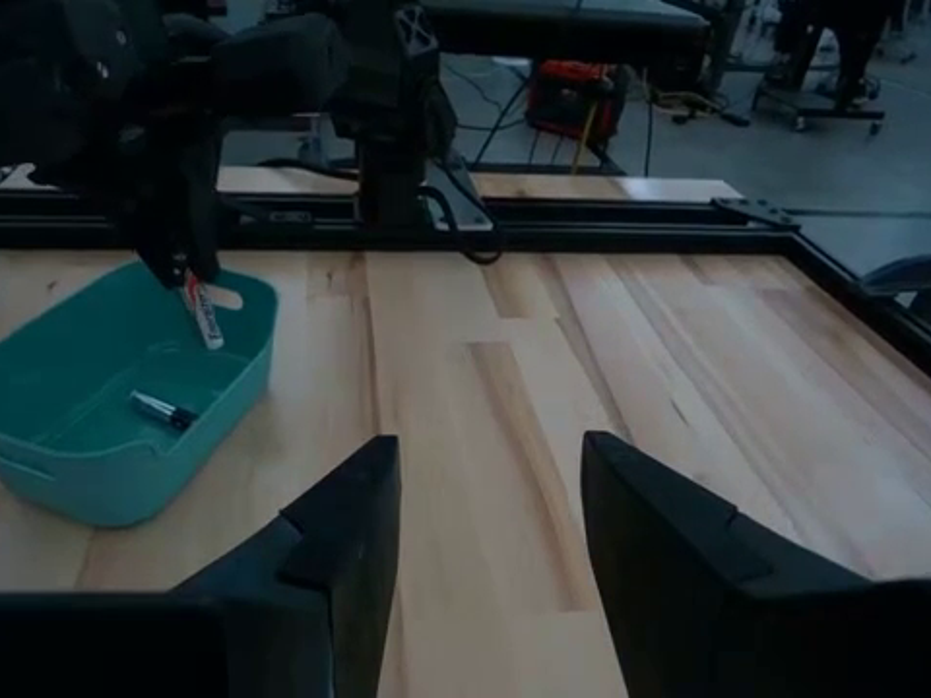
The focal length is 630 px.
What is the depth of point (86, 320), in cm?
34.4
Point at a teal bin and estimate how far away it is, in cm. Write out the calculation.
Position in the image: (74, 359)
Edges: (5, 485), (249, 278)
Span in pixels = √((249 − 5)² + (485 − 278)²) = 320 px
Real span ≈ 15.9 cm
Distance = focal length × real span / span in pixels = 630 × 15.9 / 320 = 31.3 cm
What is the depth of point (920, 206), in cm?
304.7
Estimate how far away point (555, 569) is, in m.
0.289
